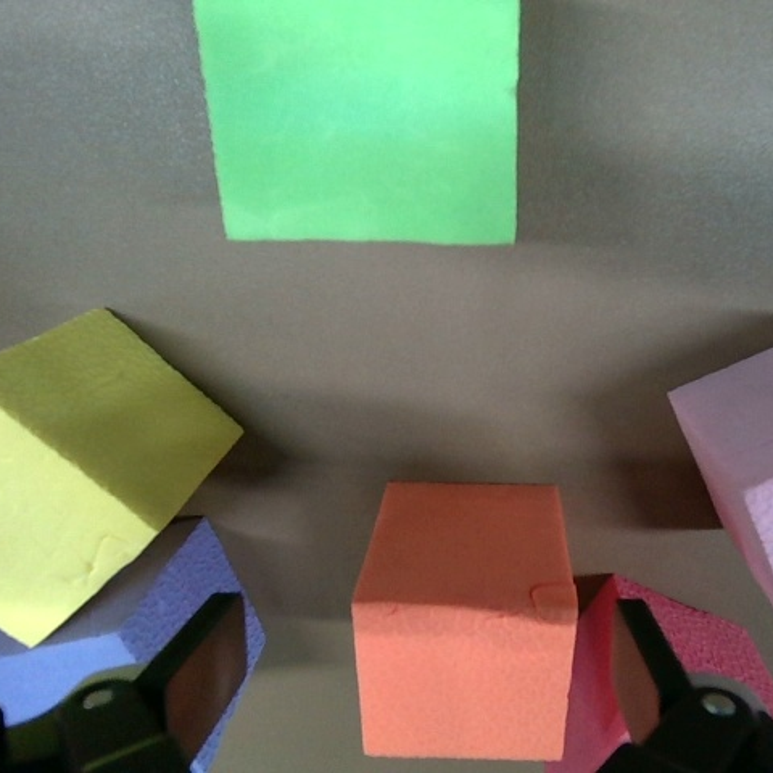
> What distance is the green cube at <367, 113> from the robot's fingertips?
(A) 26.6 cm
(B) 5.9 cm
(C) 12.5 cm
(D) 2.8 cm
(C)
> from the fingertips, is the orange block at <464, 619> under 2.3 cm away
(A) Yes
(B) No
(A)
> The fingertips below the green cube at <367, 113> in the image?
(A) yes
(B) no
(A)
